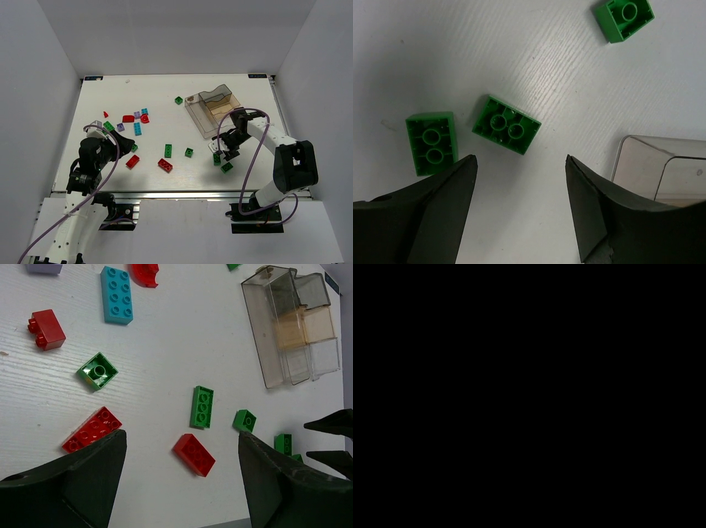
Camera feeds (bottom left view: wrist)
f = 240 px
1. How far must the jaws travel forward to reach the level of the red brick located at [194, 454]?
Approx. 8.9 centimetres
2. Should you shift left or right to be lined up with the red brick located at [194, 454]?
Right
